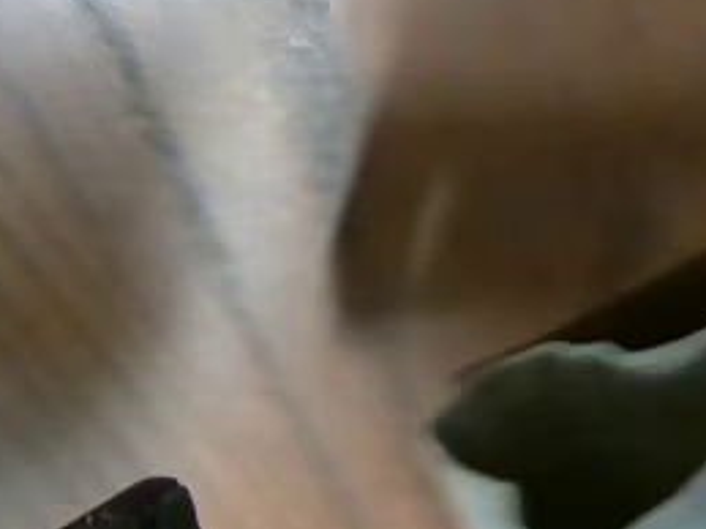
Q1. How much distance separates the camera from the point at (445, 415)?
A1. 13cm

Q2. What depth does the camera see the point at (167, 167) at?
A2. 12cm

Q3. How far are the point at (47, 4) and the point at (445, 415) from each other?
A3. 7cm

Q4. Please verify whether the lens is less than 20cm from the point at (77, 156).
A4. yes

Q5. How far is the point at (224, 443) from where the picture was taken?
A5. 13cm

